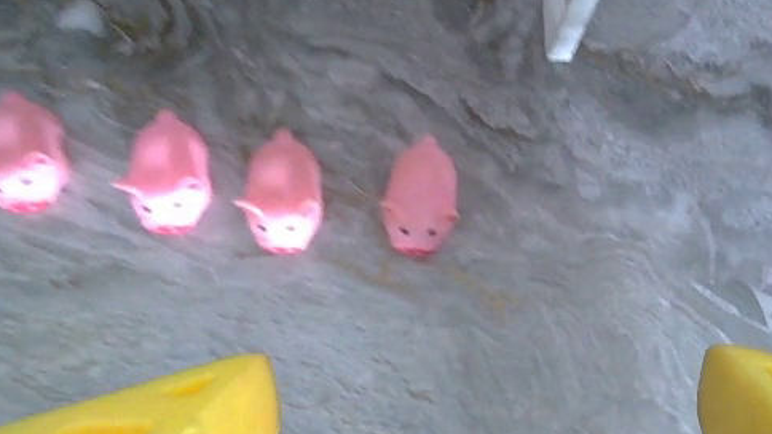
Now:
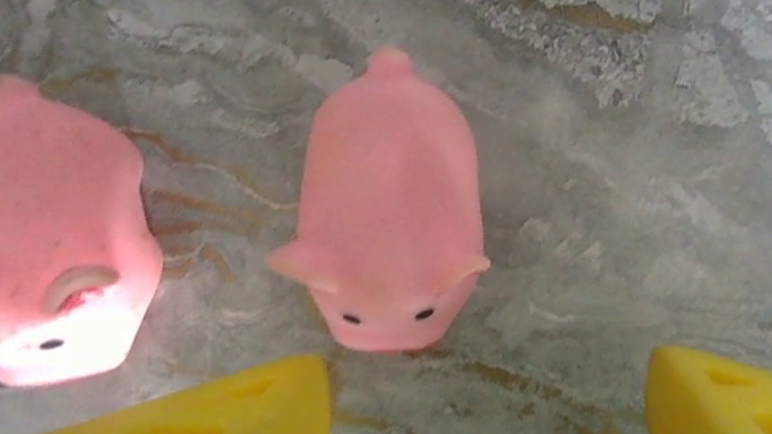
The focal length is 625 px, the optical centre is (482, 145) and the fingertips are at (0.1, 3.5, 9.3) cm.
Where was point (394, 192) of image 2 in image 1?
[426, 186]
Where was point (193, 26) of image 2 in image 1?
[341, 118]
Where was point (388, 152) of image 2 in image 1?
[423, 174]
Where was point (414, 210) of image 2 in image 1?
[432, 193]
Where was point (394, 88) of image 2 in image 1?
[428, 151]
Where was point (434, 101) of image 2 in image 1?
[441, 156]
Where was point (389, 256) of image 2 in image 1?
[422, 208]
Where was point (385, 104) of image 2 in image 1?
[425, 155]
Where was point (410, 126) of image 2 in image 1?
[433, 165]
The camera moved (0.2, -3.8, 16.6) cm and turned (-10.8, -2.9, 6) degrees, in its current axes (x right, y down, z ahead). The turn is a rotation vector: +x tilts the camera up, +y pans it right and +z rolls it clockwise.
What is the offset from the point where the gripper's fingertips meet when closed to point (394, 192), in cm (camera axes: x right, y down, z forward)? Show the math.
In image 1: (426, 186)
Lens distortion: small
Without the rotation = (426, 186) rotated by (10.8, 2.9, -6) degrees = (456, 72)
Shift in y = 72 - 192 = -120 px
Pixels from centre = 72 - 145 = -73 px
Depth = (focal length * move down - pixels from centre * move ahead) / shift = (625 * (-3.8) - (-73) * 16.6) / (-120) = (-2375 - (-1211.8)) / (-120) = -1163.2 / (-120) = 9.7 cm
Right of the camera = (x - centre x) * depth / focal length = (394 - 482) * 9.7 / 625 = -1.4 cm
Down from the camera = (y - centre y) * depth / focal length = (192 - 145) * 9.7 / 625 = 0.7 cm
From the fingertips = (right, down, depth) - fingertips = (-1.4, 0.7, 9.7) - (0.1, 3.5, 9.3) = (-1.5, -2.8, 0.4) cm
Would closing now pinch that exact spot? no
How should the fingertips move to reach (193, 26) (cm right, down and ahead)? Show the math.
In image 1: (341, 118)
Lens distortion: small
Without the rotation = (341, 118) rotated by (10.8, 2.9, -6) degrees = (363, 12)
Shift in x = 363 - 193 = 170 px
Pixels from centre = 363 - 482 = -119 px
Depth = (focal length * move right - pixels from centre * move ahead) / shift = (625 * 0.2 - (-119) * 16.6) / 170 = (125 - (-1975.4)) / 170 = 2100.4 / 170 = 12.4 cm
Right of the camera = (x - centre x) * depth / focal length = (193 - 482) * 12.4 / 625 = -5.7 cm
Down from the camera = (y - centre y) * depth / focal length = (26 - 145) * 12.4 / 625 = -2.4 cm
From the fingertips = (right, down, depth) - fingertips = (-5.7, -2.4, 12.4) - (0.1, 3.5, 9.3) = (-5.8, -5.9, 3.1) cm
Would closing now pinch that exact spot? no
